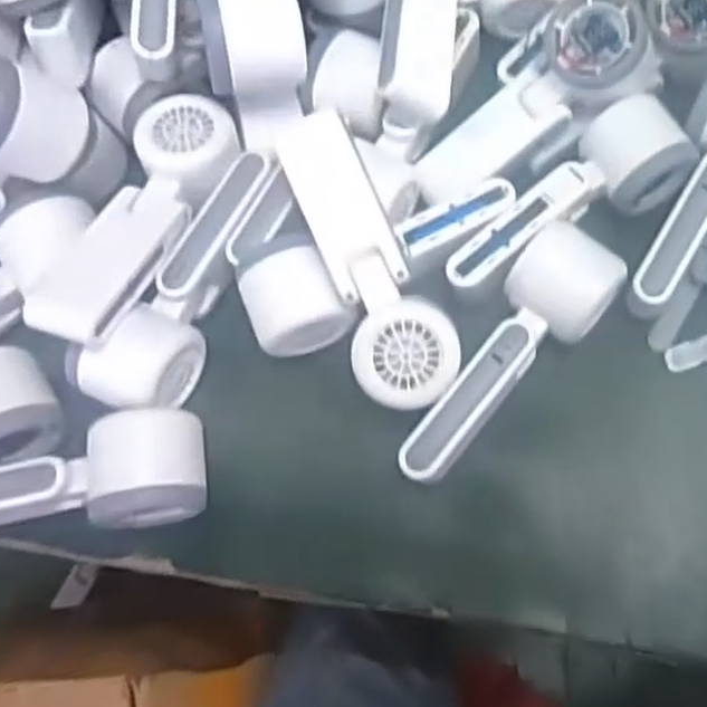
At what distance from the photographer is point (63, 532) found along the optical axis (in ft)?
1.644

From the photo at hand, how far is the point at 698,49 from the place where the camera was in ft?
1.507

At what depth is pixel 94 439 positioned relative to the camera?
46.5 cm

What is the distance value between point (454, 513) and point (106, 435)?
7.57 inches

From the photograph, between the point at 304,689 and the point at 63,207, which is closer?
the point at 63,207

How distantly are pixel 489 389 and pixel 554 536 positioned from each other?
0.307 ft

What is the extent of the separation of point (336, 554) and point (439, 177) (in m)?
0.233

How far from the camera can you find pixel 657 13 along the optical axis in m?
0.469

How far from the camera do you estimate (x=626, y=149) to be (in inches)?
18.00

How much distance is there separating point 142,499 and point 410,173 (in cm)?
23.8

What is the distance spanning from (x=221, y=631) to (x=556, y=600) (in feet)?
1.407

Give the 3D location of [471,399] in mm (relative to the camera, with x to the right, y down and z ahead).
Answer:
(66, 24, 435)

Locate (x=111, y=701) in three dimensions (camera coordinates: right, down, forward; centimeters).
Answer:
(-17.8, 26.4, 68.0)

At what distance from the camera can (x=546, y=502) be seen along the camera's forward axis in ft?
1.496

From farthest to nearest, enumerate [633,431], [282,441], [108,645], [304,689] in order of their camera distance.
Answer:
[108,645] → [304,689] → [282,441] → [633,431]

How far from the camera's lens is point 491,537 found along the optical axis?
1.507 ft

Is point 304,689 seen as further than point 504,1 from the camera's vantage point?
Yes

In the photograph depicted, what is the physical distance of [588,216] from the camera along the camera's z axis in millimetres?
479

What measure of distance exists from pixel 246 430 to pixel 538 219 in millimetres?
213

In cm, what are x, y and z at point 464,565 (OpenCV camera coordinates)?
(6.4, 11.8, 45.9)

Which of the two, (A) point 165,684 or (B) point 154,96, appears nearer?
(B) point 154,96

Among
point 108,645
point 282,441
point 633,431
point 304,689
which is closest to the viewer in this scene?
point 633,431

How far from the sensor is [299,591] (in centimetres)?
47.2
